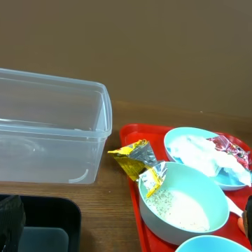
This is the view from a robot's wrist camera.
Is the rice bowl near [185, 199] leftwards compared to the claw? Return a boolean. False
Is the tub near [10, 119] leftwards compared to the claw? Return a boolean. True
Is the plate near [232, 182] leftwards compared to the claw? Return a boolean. False
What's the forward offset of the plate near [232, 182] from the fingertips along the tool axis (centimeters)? 23.5 centimeters.
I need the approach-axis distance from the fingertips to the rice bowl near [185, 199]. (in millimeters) 184 millimeters.
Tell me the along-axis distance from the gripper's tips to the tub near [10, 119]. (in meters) 0.310 meters.
